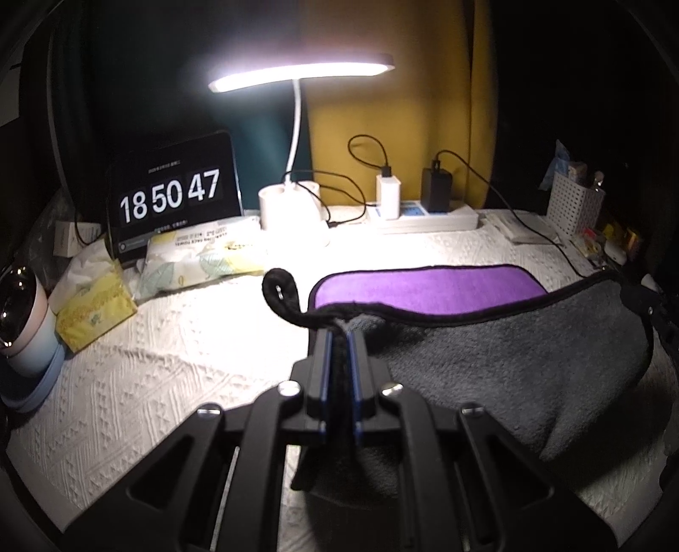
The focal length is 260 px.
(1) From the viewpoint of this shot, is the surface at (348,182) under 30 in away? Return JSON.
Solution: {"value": true}
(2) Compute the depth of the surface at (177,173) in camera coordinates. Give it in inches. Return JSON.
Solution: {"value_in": 13.4}
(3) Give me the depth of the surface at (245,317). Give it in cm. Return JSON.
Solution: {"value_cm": 26.0}
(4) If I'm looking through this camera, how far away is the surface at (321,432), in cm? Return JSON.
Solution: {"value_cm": 6.6}
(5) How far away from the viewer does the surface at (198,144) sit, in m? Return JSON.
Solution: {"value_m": 0.343}
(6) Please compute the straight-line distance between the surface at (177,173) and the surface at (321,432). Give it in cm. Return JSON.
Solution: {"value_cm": 42.9}
